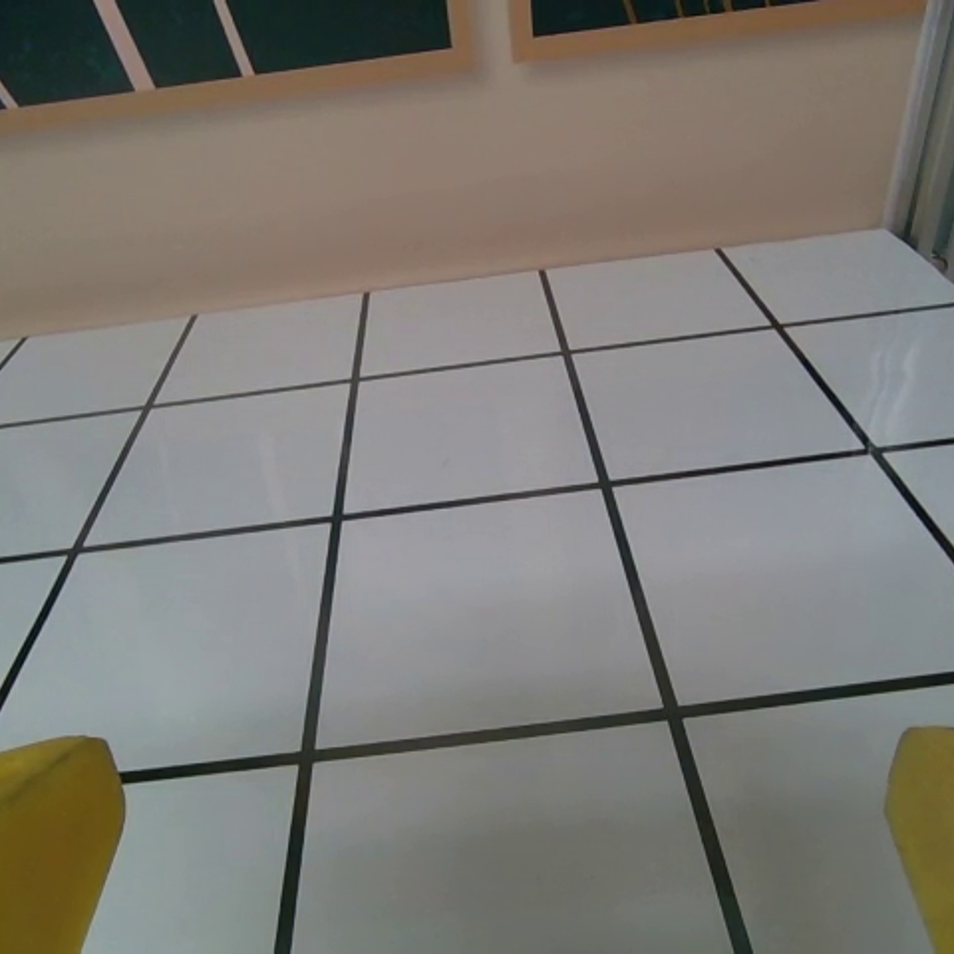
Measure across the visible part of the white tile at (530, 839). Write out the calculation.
True size ~ 9.5 cm
Edges: (307, 839), (698, 839)
Size in pixels = 698 - 307 = 391 px
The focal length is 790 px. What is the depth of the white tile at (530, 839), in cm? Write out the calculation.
Distance from the camera = focal length * true size / size in pixels = 790 * 9.5 / 391 = 19.2 cm
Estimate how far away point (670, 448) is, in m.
0.304
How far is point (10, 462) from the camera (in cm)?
34.7
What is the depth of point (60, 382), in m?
0.402
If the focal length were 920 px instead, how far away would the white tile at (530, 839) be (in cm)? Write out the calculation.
Distance from the camera = focal length * true size / size in pixels = 920 * 9.5 / 391 = 22.4 cm
